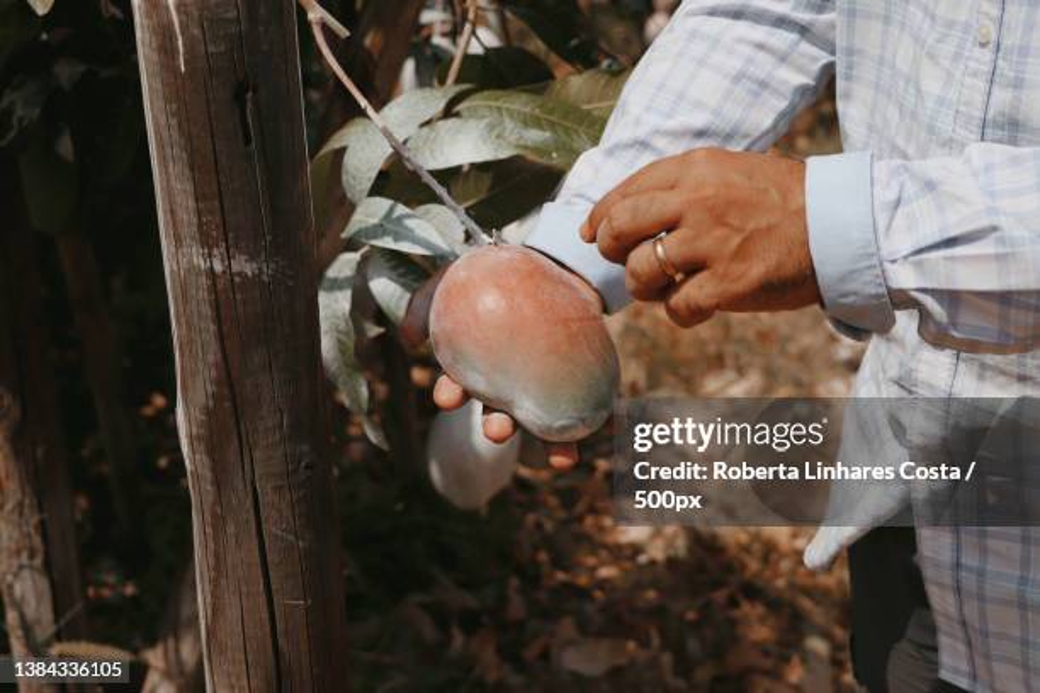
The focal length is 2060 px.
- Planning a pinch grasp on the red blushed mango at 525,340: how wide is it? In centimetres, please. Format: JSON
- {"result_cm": 8.0}
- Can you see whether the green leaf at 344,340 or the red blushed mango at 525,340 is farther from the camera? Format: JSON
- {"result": "green leaf"}
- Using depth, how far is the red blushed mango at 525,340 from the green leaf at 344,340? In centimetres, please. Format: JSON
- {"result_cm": 31.5}
